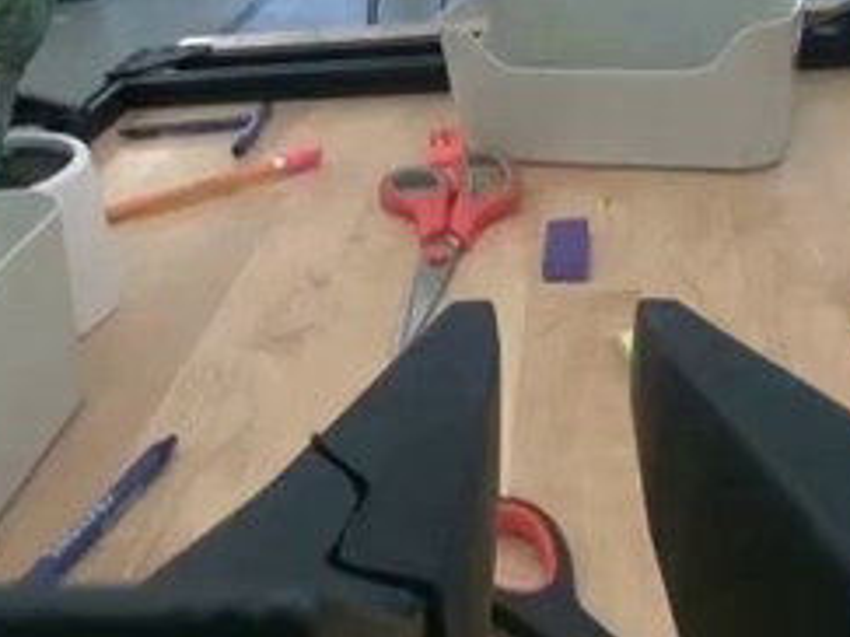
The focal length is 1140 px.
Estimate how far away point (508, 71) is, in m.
0.590
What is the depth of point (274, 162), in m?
0.655
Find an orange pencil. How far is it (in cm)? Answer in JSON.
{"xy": [295, 162], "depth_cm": 65.5}
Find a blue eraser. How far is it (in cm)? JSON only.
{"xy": [568, 250], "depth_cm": 52.2}
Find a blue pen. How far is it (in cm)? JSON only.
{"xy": [131, 484], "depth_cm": 38.8}
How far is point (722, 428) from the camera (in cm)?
7.9
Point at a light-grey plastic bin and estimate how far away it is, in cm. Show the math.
Position in the image: (631, 96)
Edge pixels: (449, 64), (792, 64)
Size in the image = 792 − 449 = 343 px
True size ≈ 17.4 cm
Distance from the camera = focal length × true size ÷ size in the image = 1140 × 17.4 ÷ 343 = 57.8 cm
